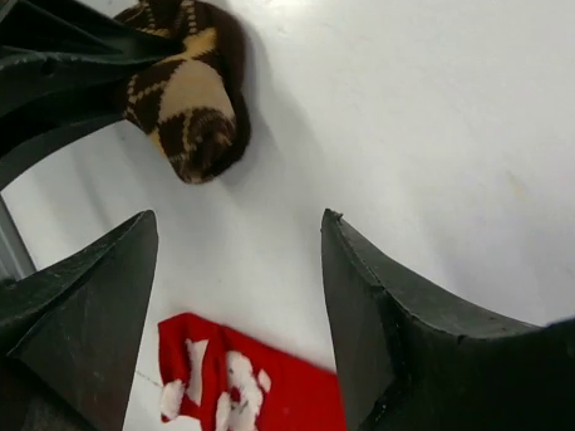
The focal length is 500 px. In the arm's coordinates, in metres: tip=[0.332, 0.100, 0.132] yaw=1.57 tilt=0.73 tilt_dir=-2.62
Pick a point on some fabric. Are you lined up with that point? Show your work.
Fabric: at (257, 397)
Spot straight below the gripper: (342, 146)
Offset right in the image ~ -0.043 m
Offset up in the image ~ -0.162 m
Image right, in the arm's axes = (cos(yaw), sin(yaw)) = (cos(1.57), sin(1.57)) = (0.001, 1.000)
Image up, in the arm's axes = (-sin(yaw), cos(yaw)) = (-1.000, 0.001)
Move = offset right * image right + offset up * image up = -0.043 * (0.001, 1.000) + (-0.162) * (-1.000, 0.001) = (0.162, -0.043) m
Goal = tip + move = (0.332, 0.100) + (0.162, -0.043) = (0.494, 0.057) m
Length of the move = sqrt(0.162**2 + (-0.043)**2) = 0.168 m
Lined up (within 0.02 m)? 0.168 >= 0.02, so no
